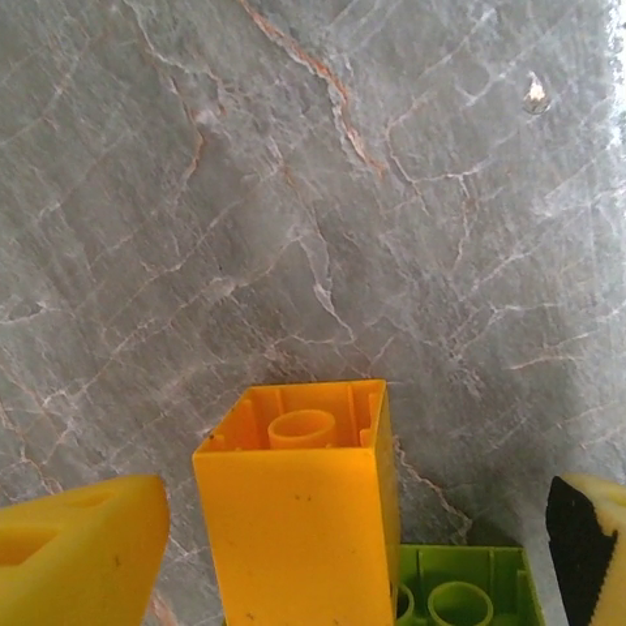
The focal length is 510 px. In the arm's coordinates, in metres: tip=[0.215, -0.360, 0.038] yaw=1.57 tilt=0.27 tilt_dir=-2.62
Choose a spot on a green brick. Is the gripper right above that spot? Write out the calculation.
Green brick: at (459, 587)
Spot straight below the gripper: (348, 504)
Offset right in the image ~ 0.022 m
Offset up in the image ~ -0.027 m
Image right, in the arm's axes = (cos(yaw), sin(yaw)) = (cos(1.57), sin(1.57)) = (0.001, 1.000)
Image up, in the arm's axes = (-sin(yaw), cos(yaw)) = (-1.000, 0.001)
Move = offset right * image right + offset up * image up = 0.022 * (0.001, 1.000) + (-0.027) * (-1.000, 0.001) = (0.027, 0.022) m
New position = tip + move = (0.215, -0.360) + (0.027, 0.022) = (0.242, -0.338) m
Distance to move = sqrt(0.027**2 + 0.022**2) = 0.035 m
Lined up (within 0.02 m)? 0.035 >= 0.02, so no
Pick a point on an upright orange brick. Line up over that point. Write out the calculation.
Upright orange brick: at (300, 515)
Spot straight below the gripper: (348, 504)
Offset right in the image ~ -0.007 m
Offset up in the image ~ 0.002 m
Image right, in the arm's axes = (cos(yaw), sin(yaw)) = (cos(1.57), sin(1.57)) = (0.001, 1.000)
Image up, in the arm's axes = (-sin(yaw), cos(yaw)) = (-1.000, 0.001)
Move = offset right * image right + offset up * image up = -0.007 * (0.001, 1.000) + 0.002 * (-1.000, 0.001) = (-0.002, -0.007) m
New position = tip + move = (0.215, -0.360) + (-0.002, -0.007) = (0.213, -0.367) m
Distance to move = sqrt((-0.002)**2 + (-0.007)**2) = 0.007 m
Lined up before the move (within 0.02 m)? 0.007 < 0.02, so yes
